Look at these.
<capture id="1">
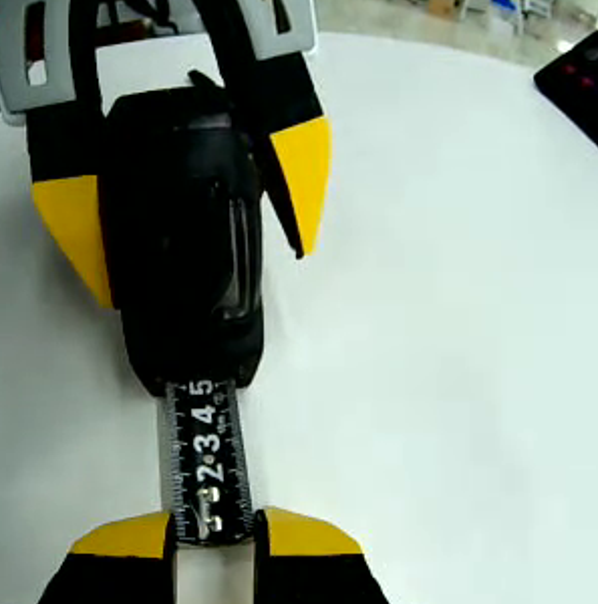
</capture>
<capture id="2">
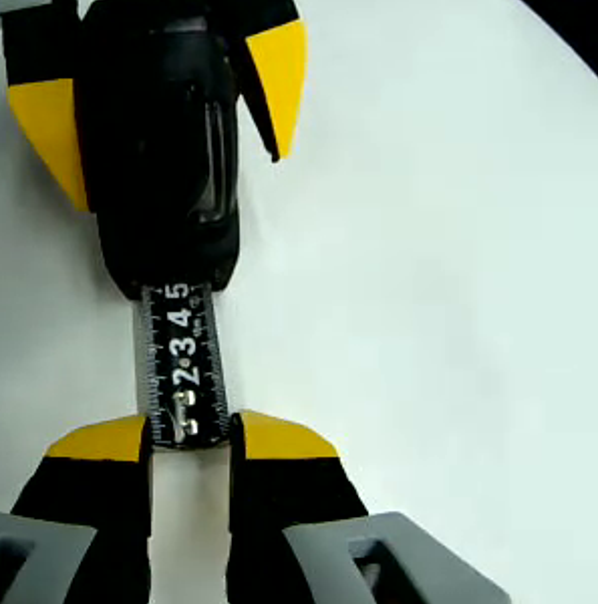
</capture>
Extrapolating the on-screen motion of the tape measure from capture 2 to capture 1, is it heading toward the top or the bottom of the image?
the bottom
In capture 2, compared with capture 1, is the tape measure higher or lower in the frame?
higher
